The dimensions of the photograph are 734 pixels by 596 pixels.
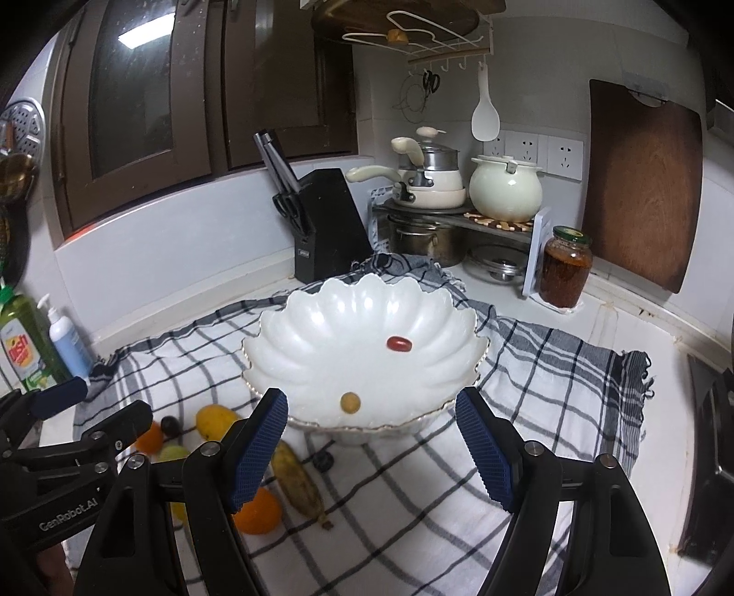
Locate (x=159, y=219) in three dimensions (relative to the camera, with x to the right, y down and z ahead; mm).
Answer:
(-398, -180, 400)

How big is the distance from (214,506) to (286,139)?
71.6cm

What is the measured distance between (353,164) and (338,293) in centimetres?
40.7

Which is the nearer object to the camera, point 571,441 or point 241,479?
point 241,479

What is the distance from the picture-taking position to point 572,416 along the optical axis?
0.264m

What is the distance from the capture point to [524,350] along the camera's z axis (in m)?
0.369

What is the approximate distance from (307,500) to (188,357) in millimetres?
327

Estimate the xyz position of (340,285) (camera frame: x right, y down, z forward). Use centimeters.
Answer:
(-4.9, -4.6, 44.1)

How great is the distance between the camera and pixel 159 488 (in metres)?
0.055

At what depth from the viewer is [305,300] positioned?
417 mm

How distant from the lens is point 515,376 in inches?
13.21

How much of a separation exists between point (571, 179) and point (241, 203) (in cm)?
70.9

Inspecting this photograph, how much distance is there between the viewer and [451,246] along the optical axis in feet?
2.007

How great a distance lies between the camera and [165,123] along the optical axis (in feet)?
1.118

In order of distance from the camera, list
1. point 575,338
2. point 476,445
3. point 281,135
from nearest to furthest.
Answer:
point 476,445
point 575,338
point 281,135

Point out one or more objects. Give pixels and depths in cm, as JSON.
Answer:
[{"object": "small red fruit", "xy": [398, 343], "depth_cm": 37.9}, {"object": "spotted banana", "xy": [298, 482], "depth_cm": 21.3}, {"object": "small yellow-brown fruit", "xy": [350, 402], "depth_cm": 30.9}, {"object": "white scalloped bowl", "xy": [330, 321], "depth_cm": 42.7}]

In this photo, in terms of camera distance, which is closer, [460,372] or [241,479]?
[241,479]

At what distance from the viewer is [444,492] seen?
21.8 centimetres
